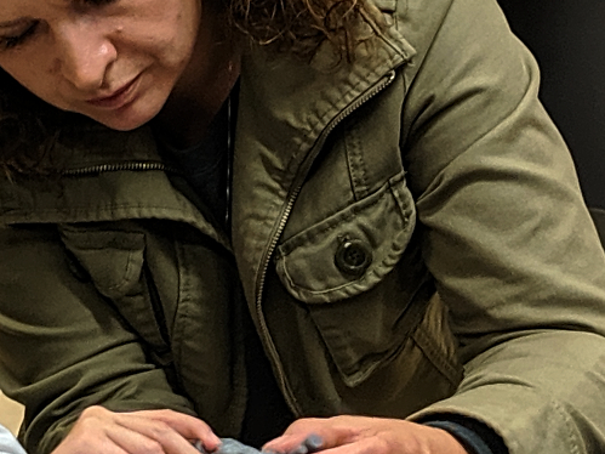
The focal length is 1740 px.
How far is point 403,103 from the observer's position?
1.21 meters

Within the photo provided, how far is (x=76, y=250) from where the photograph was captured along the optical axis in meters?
1.28

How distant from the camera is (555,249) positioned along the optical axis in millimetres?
1188

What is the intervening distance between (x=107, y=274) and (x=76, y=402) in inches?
4.0

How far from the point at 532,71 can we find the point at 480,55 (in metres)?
0.07

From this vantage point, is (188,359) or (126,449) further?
(188,359)

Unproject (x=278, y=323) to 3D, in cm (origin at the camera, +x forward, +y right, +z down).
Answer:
(129, -2, 7)

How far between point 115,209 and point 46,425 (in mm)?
191

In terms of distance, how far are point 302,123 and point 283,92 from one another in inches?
1.0

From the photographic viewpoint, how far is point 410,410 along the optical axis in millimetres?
1367

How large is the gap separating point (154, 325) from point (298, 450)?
40cm

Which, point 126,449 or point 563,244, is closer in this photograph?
point 126,449

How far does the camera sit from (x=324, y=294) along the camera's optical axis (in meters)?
1.25

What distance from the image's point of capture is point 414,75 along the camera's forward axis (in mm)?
1207

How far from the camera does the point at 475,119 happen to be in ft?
3.93

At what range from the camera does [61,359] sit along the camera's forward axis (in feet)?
4.33

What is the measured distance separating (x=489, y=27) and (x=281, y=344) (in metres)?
0.28

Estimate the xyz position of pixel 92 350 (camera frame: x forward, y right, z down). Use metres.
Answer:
(1.31, -0.16, 0.09)

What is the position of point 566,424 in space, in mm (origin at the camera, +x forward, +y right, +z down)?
(1060, 161, 120)

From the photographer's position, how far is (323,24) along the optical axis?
1.19 meters

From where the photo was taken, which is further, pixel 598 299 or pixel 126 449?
pixel 598 299
